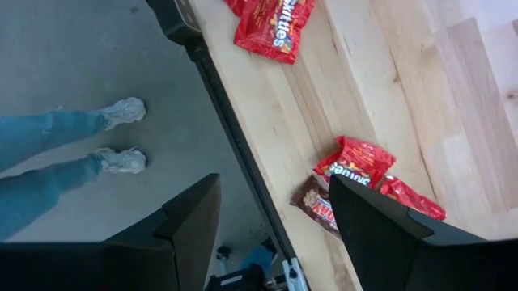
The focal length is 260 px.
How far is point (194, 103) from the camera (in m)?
1.168
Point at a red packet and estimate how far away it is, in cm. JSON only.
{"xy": [394, 189], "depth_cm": 30.0}
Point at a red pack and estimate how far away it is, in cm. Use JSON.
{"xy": [273, 18], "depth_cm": 27.7}
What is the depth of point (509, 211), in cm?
29.5
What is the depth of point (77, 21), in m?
1.182
